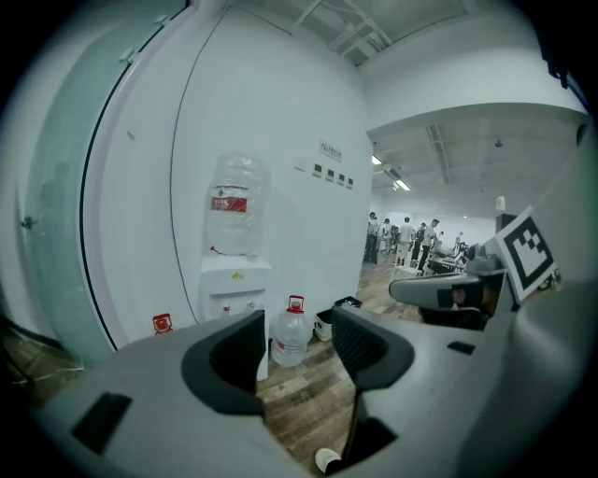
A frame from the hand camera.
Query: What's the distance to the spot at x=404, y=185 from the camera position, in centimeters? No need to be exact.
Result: 463 centimeters, roughly.
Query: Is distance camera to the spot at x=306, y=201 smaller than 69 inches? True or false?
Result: true
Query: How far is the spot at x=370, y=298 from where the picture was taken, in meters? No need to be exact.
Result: It's about 2.01 meters away.
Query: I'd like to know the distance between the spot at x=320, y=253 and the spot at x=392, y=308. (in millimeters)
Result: Roughly 1595 millimeters.
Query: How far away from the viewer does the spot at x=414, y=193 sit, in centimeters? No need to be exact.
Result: About 472 centimeters from the camera.
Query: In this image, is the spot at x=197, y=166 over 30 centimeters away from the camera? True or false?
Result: true
